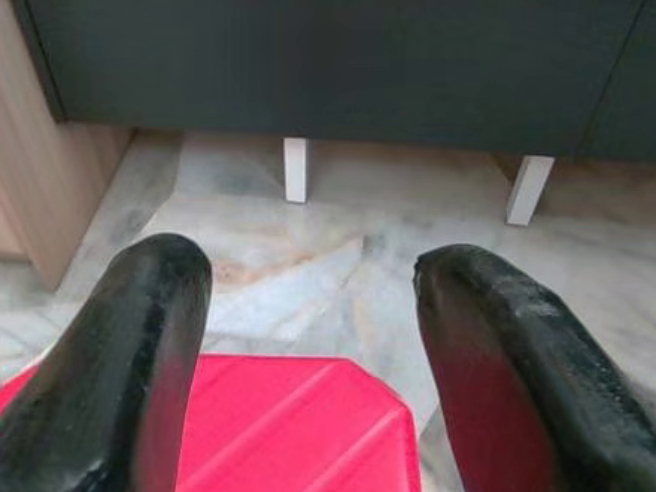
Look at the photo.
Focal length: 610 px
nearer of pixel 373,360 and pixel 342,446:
pixel 342,446
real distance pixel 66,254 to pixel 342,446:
786 mm
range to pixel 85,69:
846 mm
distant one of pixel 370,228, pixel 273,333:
pixel 370,228
